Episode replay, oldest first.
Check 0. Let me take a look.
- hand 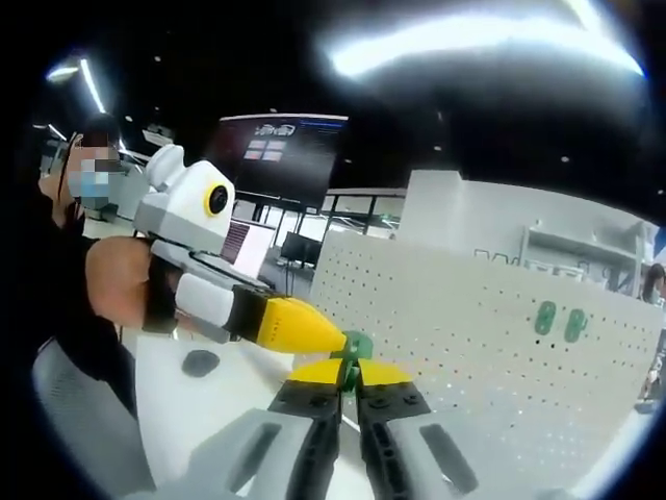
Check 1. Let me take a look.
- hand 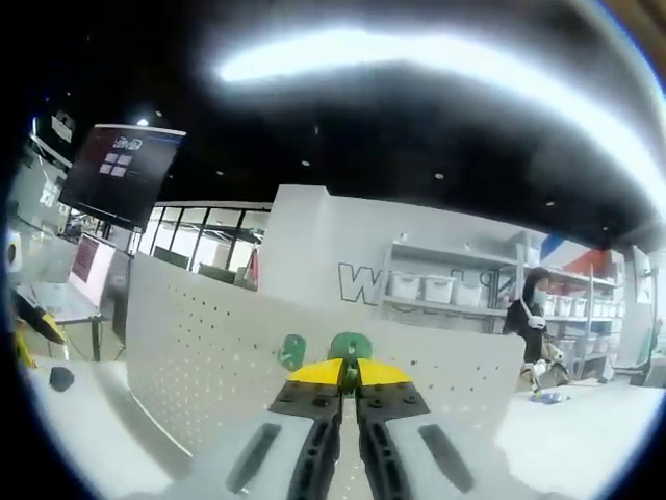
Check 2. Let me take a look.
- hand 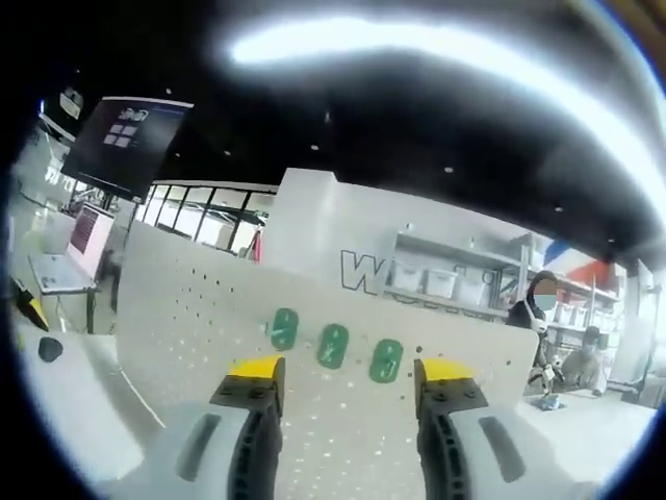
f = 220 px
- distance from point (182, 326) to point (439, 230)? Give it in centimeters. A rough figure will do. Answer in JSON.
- {"value_cm": 280}
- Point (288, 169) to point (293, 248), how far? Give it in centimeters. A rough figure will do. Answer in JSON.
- {"value_cm": 122}
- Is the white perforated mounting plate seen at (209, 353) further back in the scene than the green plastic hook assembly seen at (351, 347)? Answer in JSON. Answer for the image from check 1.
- {"value": true}
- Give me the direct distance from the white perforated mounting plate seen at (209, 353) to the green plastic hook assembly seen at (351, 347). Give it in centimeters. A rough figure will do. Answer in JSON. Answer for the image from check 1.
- {"value_cm": 24}
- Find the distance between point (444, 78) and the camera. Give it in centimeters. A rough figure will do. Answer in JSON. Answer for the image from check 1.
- {"value_cm": 119}
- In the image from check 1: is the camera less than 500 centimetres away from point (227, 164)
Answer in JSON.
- {"value": true}
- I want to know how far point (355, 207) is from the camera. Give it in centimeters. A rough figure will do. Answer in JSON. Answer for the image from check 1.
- {"value_cm": 297}
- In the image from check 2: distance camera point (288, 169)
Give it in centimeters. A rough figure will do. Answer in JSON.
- {"value_cm": 298}
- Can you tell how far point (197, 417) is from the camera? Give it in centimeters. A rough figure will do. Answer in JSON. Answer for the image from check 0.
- {"value_cm": 23}
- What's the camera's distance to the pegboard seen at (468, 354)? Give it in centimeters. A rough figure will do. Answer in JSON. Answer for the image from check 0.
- {"value_cm": 25}
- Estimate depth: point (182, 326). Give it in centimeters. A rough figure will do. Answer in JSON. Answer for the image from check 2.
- {"value_cm": 23}
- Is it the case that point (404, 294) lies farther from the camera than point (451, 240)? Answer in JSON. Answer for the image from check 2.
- {"value": false}
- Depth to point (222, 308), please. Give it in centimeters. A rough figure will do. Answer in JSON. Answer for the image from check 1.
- {"value_cm": 25}
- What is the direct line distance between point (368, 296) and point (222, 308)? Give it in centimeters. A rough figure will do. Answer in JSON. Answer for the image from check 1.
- {"value_cm": 245}
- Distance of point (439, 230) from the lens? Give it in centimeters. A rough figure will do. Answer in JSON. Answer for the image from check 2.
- {"value_cm": 260}
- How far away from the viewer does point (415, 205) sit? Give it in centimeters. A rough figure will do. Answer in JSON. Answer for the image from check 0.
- {"value_cm": 284}
